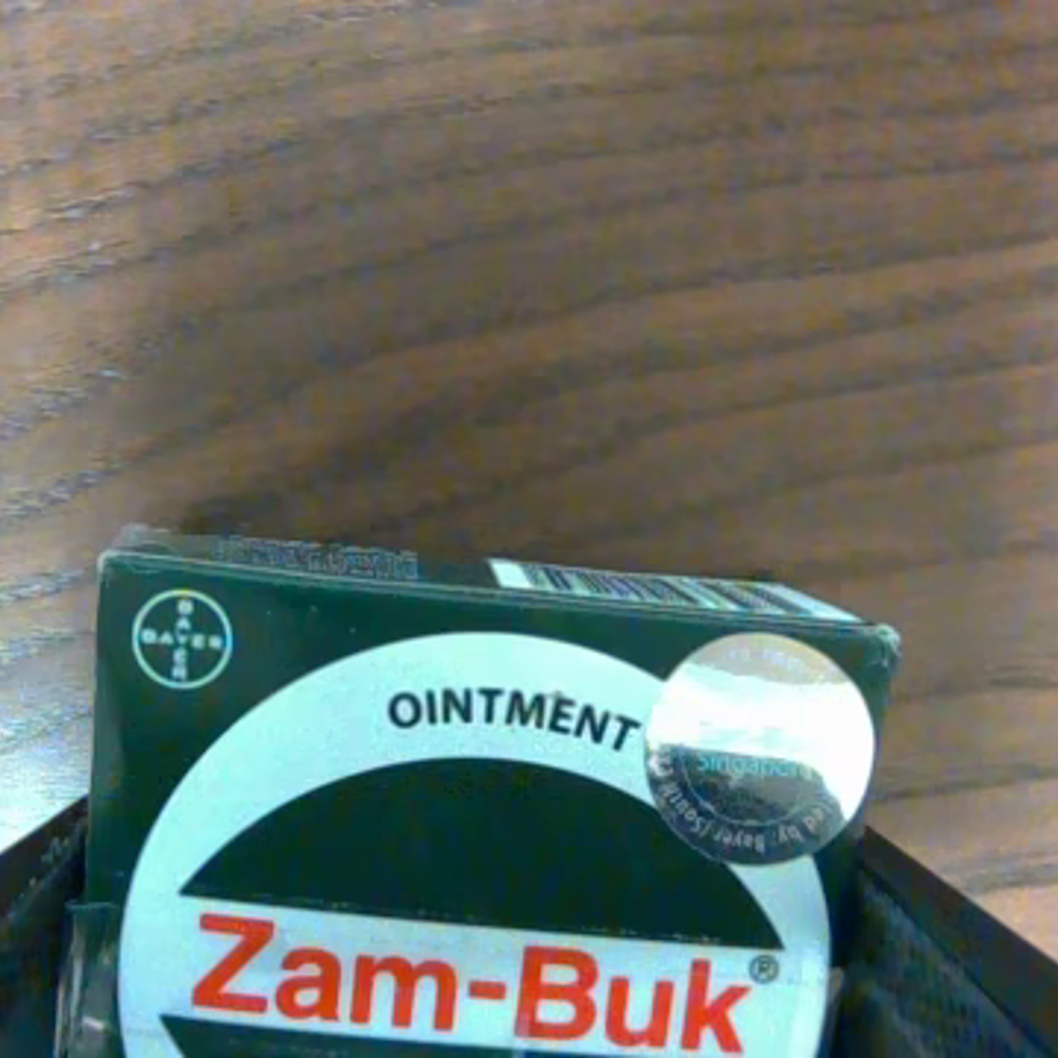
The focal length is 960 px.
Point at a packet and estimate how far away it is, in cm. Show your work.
Pixel: (480, 780)
Endpoints: (91, 789), (849, 857)
Apparent size = sqrt((849 - 91)**2 + (857 - 789)**2) = 761 px
Real size ~ 5.8 cm
Depth = focal length * real size / apparent size = 960 * 5.8 / 761 = 7.3 cm
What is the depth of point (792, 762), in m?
0.073
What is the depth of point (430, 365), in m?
0.095
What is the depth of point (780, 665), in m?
0.073
